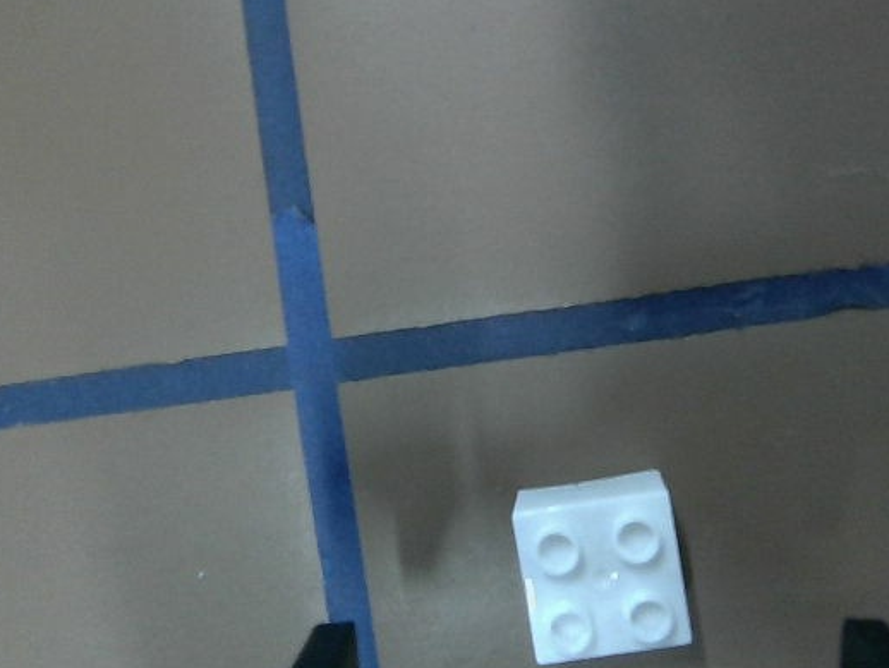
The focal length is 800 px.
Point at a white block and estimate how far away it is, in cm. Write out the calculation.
Location: (599, 564)
Edge pixels: (588, 483), (613, 653)
Size in pixels = √((613 - 588)² + (653 - 483)²) = 172 px
Actual size ≈ 3.5 cm
Distance = focal length · actual size / size in pixels = 800 · 3.5 / 172 = 16.3 cm
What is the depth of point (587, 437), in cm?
18.5
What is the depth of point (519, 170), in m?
0.181
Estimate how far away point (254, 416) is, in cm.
18.9
